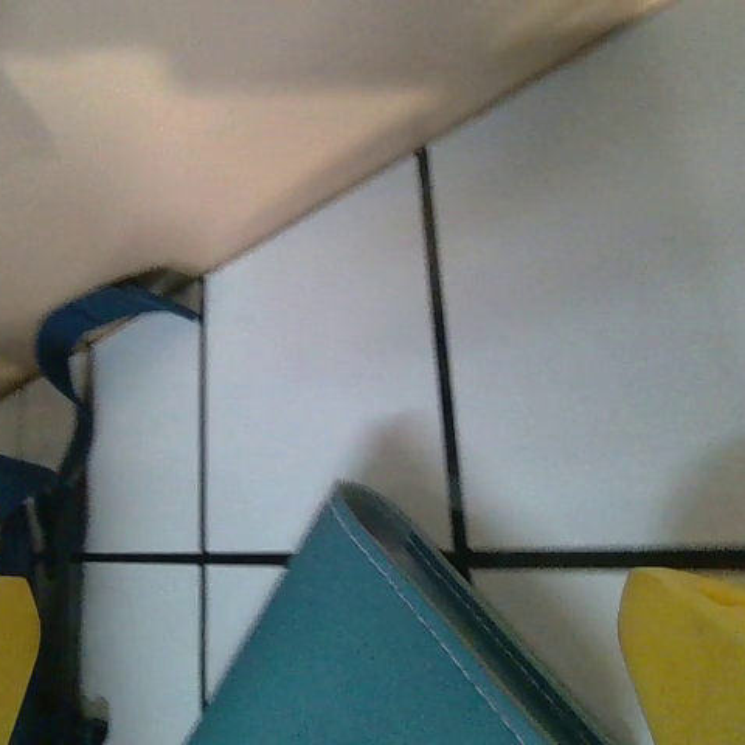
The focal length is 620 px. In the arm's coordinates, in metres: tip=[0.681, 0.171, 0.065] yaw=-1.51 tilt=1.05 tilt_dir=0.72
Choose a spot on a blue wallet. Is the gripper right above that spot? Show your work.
Blue wallet: pixel (399, 675)
Going straight down, the gripper lands at: (452, 596)
Offset right in the image ≈ -0.009 m
Offset up in the image ≈ -0.014 m
Image right, in the arm's axes = (cos(yaw), sin(yaw)) = (cos(-1.51), sin(-1.51)) = (0.061, -0.998)
Image up, in the arm's axes = (-sin(yaw), cos(yaw)) = (0.998, 0.061)
Move = offset right × image right + offset up × image up = -0.009 × (0.061, -0.998) + (-0.014) × (0.998, 0.061) = (-0.015, 0.008) m
Target = tip + move = (0.681, 0.171) + (-0.015, 0.008) = (0.666, 0.179) m
Length of the move = √((-0.015)² + 0.008²) = 0.017 m
Lined up (within 0.02 m)? 0.017 < 0.02, so yes
